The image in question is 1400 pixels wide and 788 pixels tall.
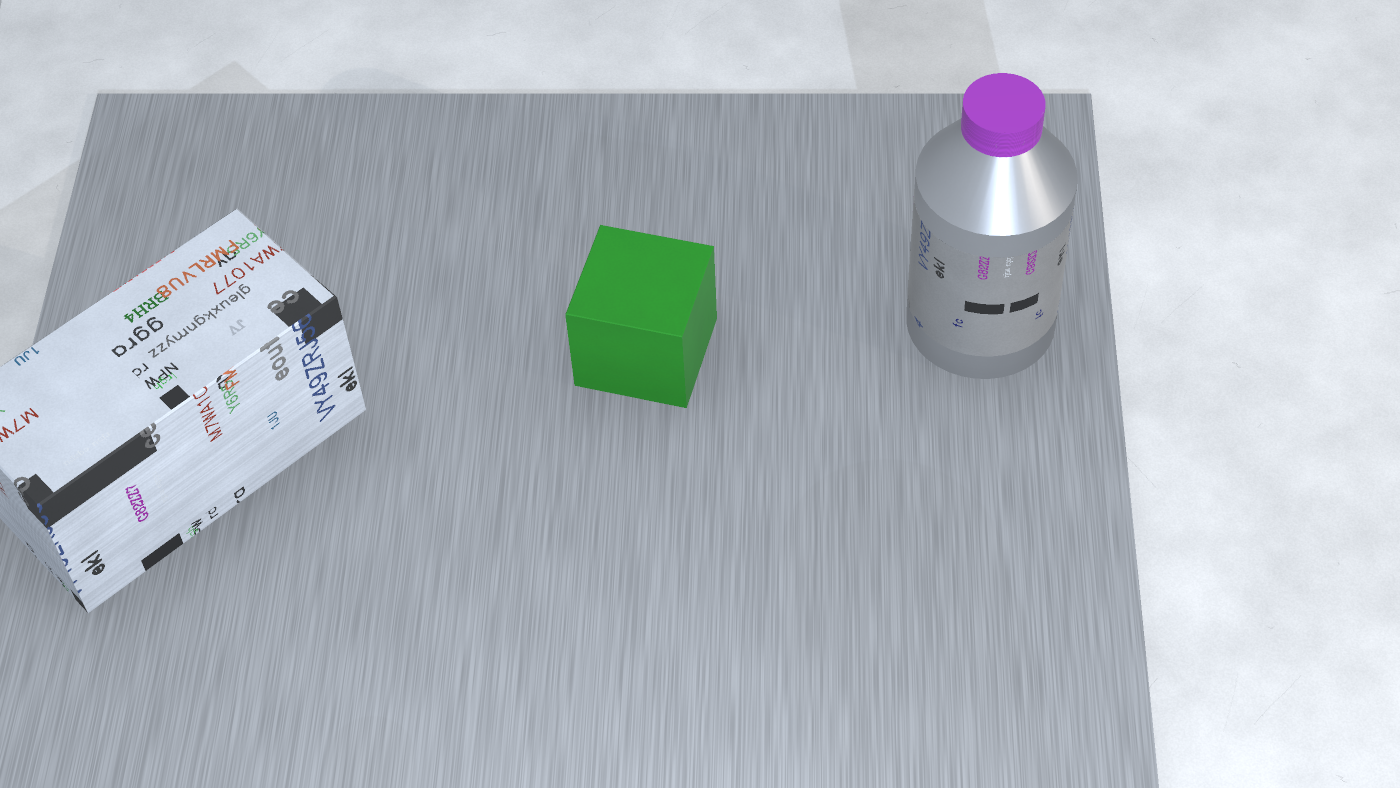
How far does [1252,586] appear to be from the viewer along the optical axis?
850 mm

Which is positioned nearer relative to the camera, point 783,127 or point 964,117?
point 964,117

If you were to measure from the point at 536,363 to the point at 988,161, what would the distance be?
20.8 cm

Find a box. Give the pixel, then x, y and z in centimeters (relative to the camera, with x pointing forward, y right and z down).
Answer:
[169,406], at (82.2, -19.3, 0.5)

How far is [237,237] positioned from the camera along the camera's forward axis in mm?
869

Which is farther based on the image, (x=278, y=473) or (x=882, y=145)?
(x=882, y=145)

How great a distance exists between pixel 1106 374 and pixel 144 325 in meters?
0.376

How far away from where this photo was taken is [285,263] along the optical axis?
860 mm

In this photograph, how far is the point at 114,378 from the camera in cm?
83.0

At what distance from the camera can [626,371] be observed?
2.937 feet

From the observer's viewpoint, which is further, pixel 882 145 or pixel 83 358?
pixel 882 145

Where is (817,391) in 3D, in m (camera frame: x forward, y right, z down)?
(0.908, 0.047, -0.001)

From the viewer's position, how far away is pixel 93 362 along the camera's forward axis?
83.5cm

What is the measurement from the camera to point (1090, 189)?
3.171ft

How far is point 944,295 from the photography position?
2.873ft

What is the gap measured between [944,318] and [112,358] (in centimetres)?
31.7

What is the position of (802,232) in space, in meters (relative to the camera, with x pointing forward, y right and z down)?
(0.957, 0.043, -0.068)

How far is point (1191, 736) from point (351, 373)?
347 mm
